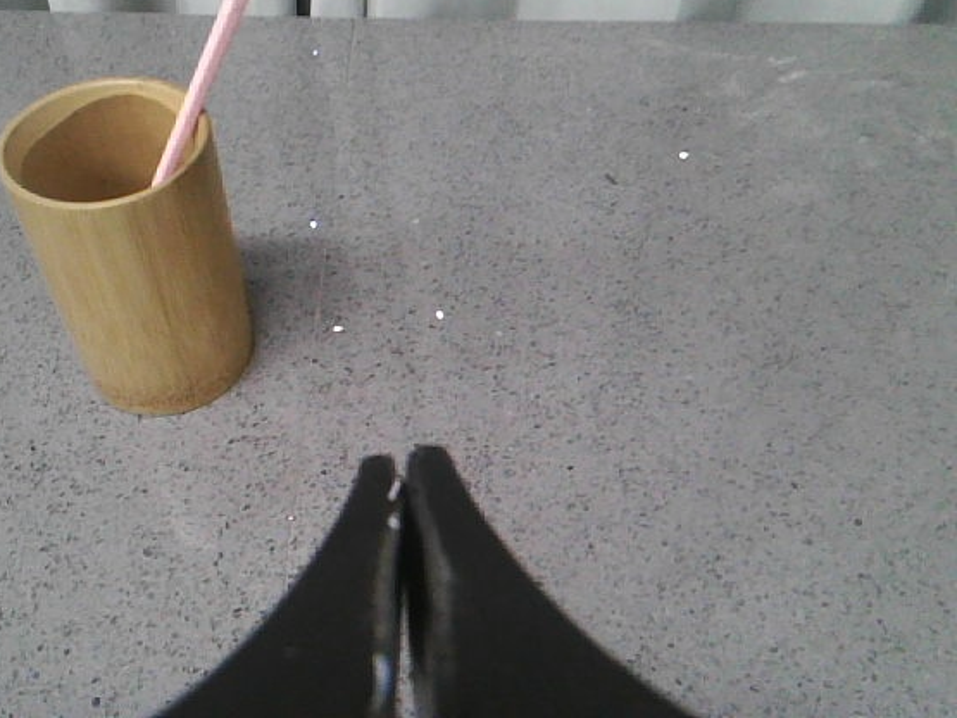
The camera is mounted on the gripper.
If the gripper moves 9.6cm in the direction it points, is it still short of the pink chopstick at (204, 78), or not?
yes
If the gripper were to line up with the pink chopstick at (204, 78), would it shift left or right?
Left.
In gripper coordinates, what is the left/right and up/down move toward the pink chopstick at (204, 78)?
7.8cm to the left, 3.1cm up.
